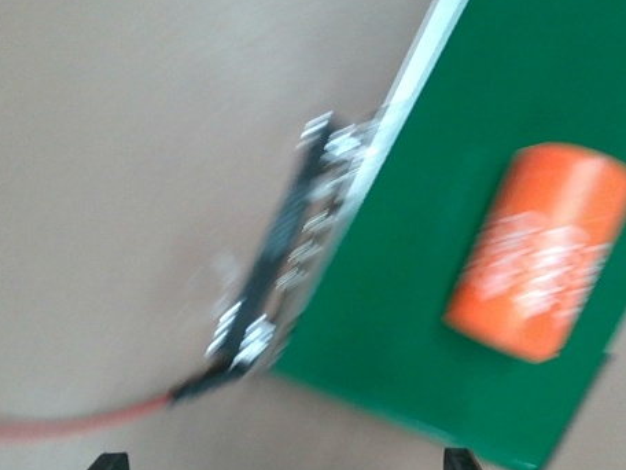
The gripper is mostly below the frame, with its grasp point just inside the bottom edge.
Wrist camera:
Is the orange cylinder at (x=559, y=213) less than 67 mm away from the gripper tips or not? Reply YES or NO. NO
